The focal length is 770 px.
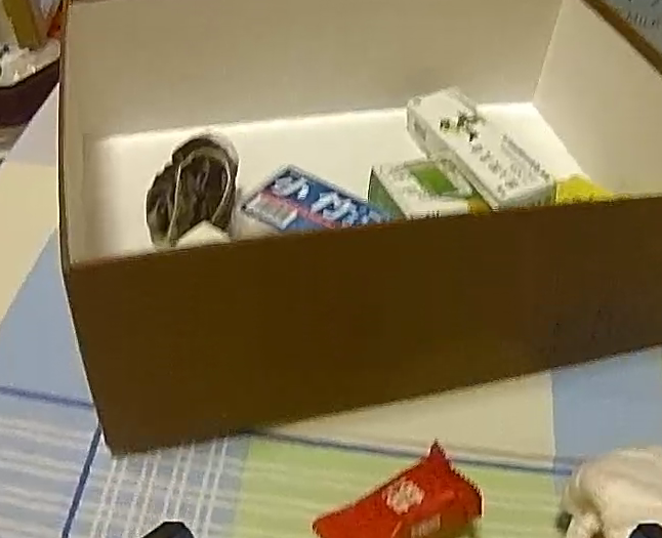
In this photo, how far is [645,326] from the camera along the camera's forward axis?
392 millimetres

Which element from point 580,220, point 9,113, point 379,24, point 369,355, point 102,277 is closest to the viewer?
point 102,277

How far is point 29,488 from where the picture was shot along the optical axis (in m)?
0.323

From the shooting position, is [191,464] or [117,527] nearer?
[117,527]

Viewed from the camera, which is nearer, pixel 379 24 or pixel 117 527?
pixel 117 527

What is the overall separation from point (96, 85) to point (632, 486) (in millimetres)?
393

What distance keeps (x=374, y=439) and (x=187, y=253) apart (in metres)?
0.146

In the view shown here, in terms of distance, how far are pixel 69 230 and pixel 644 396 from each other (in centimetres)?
30.4

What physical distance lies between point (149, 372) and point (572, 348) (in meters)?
0.217

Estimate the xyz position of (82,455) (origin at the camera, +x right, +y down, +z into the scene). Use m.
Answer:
(-0.118, 0.084, 0.338)

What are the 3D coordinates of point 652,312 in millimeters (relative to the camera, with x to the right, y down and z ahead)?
(172, 21, 385)

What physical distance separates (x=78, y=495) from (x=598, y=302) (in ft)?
0.871

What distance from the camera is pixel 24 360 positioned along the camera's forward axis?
37.4 cm

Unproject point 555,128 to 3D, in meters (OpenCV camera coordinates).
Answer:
(0.167, -0.109, 0.555)

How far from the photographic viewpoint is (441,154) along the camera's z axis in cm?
48.9

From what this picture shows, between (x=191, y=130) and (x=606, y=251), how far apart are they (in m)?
0.301

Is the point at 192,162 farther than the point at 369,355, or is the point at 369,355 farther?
the point at 192,162

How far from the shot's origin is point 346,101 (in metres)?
0.538

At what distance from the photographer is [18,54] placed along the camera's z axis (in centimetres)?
100.3

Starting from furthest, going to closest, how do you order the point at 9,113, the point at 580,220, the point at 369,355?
the point at 9,113, the point at 369,355, the point at 580,220

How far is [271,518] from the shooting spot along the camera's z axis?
32.4 cm

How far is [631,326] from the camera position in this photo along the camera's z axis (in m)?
0.388

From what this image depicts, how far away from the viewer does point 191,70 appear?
1.594 feet
